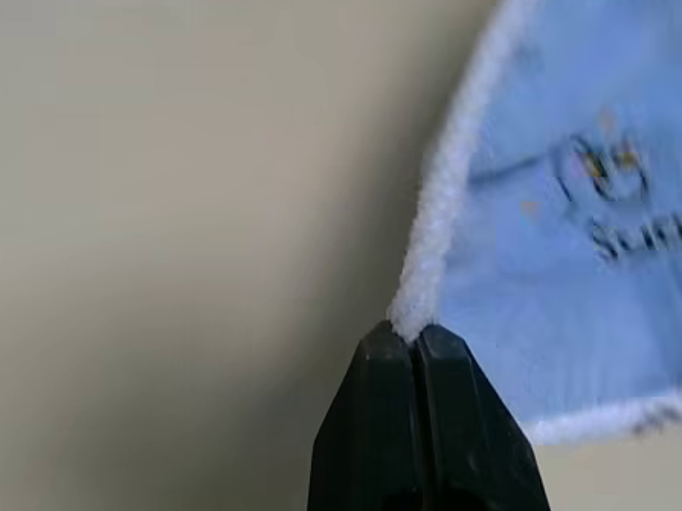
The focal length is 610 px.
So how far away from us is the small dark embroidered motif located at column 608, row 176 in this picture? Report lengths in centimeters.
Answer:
roughly 17.7 cm
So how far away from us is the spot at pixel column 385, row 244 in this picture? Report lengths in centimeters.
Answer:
roughly 19.6 cm
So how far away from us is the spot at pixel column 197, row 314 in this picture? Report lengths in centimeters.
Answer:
roughly 17.8 cm
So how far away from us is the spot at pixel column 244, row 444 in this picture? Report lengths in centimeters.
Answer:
roughly 16.1 cm
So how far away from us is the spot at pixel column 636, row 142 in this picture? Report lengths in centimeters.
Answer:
roughly 18.3 cm
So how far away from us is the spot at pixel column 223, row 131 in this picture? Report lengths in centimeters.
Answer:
roughly 21.1 cm
